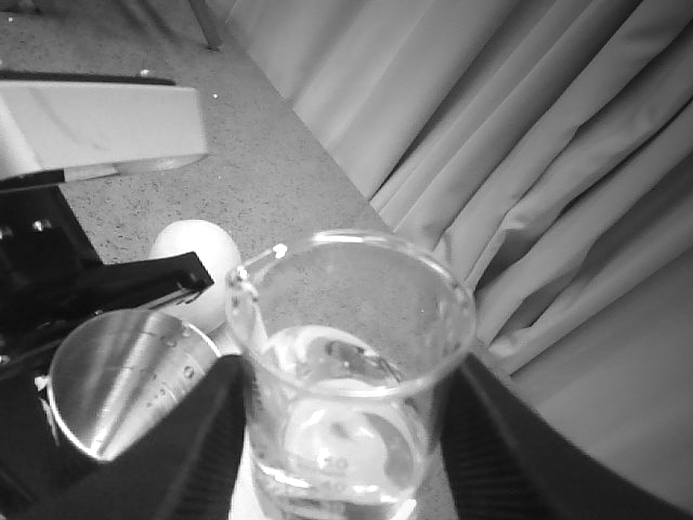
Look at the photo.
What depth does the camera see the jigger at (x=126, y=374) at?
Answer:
0.151 m.
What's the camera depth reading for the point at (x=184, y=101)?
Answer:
0.161 m.
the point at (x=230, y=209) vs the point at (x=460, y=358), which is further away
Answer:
The point at (x=230, y=209).
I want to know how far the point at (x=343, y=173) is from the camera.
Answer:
0.740 m.
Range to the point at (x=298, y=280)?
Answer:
0.118 m.
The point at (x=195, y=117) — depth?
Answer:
0.165 m.
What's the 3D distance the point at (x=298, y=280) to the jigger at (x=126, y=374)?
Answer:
0.068 m.
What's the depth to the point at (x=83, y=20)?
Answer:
0.610 m.
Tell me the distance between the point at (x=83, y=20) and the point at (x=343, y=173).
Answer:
0.358 m.
